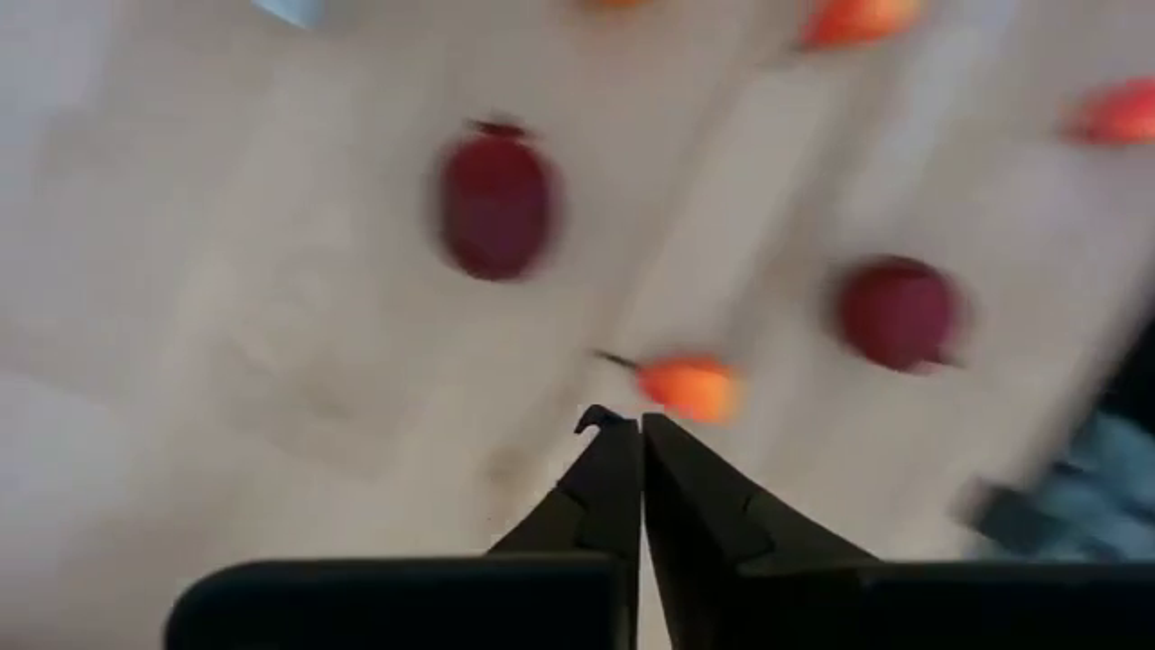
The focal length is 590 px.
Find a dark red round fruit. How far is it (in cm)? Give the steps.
Location: (498, 224)
Edges: (441, 202), (553, 202)
Size in the image = 553 − 441 = 112 px
Real size ≈ 3.5 cm
Distance from the camera = focal length × real size ÷ size in the image = 590 × 3.5 ÷ 112 = 18.4 cm
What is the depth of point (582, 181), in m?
0.223
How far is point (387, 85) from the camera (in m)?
0.205
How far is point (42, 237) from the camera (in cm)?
19.7
